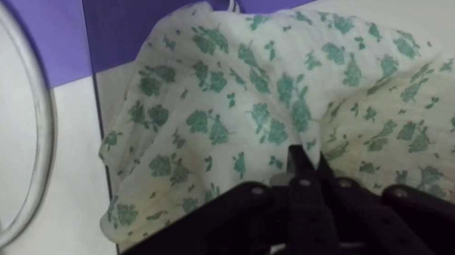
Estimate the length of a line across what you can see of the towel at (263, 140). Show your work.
Physical size ≈ 21.6 cm
Opposite edges: (123, 100), (451, 194)
Size in pixels = √((451 − 123)² + (194 − 100)²) = 341 px
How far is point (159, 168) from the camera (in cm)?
18.6
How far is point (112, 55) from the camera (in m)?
0.209
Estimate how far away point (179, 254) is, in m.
0.089
